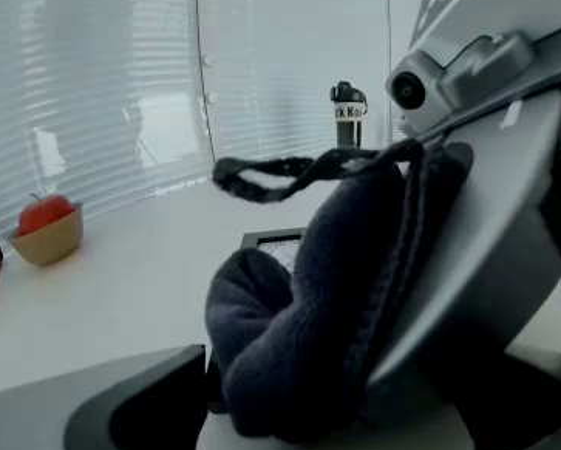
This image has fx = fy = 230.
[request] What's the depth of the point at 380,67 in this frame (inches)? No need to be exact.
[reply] Depth: 40 inches.
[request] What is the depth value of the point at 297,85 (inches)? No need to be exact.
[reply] I'd say 29 inches.
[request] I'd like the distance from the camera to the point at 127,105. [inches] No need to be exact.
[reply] It's roughly 18 inches from the lens.
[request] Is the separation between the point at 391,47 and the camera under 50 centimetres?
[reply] No.
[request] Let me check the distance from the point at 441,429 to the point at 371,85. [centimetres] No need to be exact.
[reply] The distance is about 128 centimetres.
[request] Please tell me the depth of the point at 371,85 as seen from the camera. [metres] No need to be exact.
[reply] Approximately 1.00 metres.
